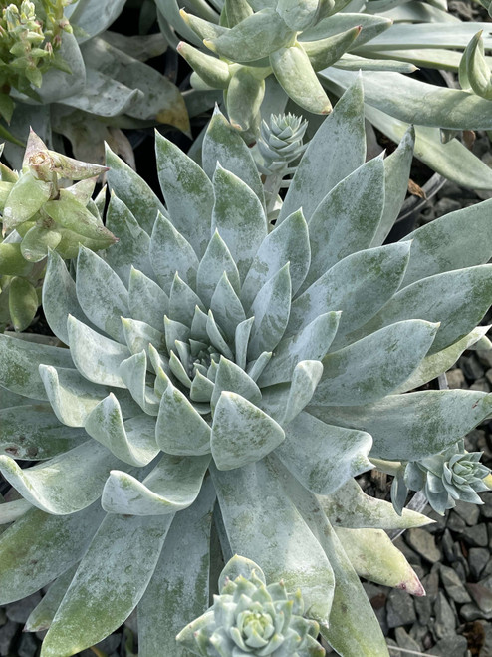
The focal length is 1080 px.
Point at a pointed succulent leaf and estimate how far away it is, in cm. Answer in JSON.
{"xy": [279, 523], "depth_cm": 45.4}
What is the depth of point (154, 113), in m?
0.604
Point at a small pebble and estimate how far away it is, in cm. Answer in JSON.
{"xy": [400, 608], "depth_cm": 66.0}
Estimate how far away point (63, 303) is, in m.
0.477
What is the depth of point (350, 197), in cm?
47.0
